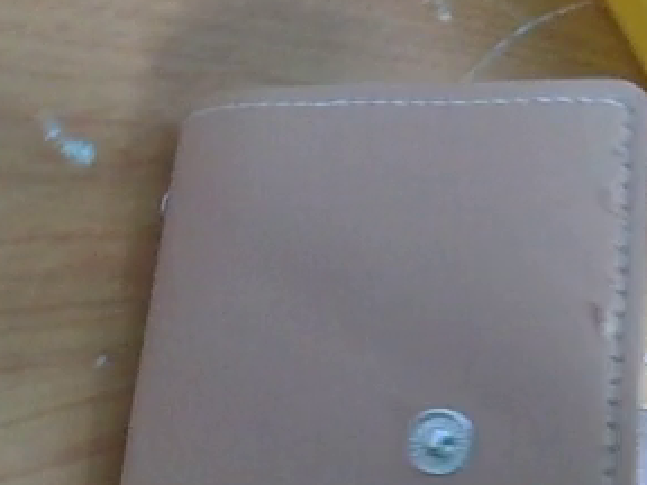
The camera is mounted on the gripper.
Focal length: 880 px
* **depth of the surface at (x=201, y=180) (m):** 0.14
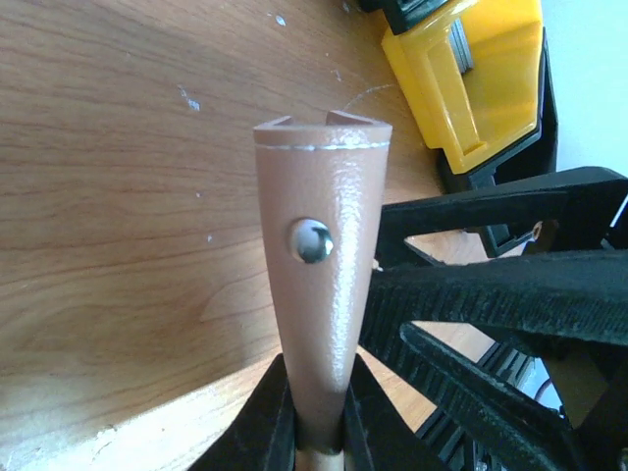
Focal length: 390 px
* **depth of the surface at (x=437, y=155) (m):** 0.34
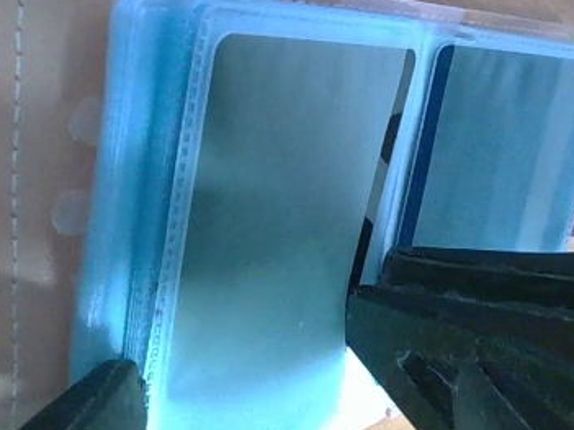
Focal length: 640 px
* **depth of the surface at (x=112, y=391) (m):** 0.08
